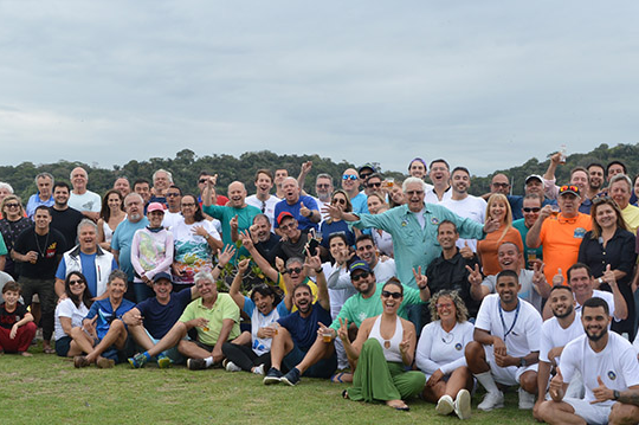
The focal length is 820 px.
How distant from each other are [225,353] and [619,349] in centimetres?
434

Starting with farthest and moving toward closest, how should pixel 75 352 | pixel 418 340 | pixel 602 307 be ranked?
pixel 75 352
pixel 418 340
pixel 602 307

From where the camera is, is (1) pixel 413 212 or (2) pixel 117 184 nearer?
(1) pixel 413 212

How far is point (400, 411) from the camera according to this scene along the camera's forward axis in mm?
7012

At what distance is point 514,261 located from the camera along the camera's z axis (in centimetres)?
769

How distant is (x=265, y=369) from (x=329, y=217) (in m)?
1.88

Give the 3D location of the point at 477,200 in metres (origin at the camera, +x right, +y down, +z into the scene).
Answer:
(1.72, -0.12, 9.07)

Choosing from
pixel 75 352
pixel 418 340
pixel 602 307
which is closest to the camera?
pixel 602 307

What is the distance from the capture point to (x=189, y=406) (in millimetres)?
6991

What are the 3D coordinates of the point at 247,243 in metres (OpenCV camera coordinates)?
(-0.83, 0.36, 9.43)

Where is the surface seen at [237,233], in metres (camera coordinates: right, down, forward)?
(-0.99, 0.26, 9.77)

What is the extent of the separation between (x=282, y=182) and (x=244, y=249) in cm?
96

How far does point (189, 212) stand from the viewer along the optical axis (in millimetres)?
9687

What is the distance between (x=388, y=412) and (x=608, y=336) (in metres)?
1.94

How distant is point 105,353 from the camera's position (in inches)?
357

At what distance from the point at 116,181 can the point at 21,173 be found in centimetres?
816

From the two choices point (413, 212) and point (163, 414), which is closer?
point (163, 414)

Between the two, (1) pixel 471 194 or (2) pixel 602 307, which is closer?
(2) pixel 602 307

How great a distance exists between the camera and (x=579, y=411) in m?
6.06

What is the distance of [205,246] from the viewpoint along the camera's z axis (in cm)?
960

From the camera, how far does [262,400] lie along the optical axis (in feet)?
23.9

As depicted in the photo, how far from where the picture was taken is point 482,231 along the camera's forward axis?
826 cm

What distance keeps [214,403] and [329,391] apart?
123 cm
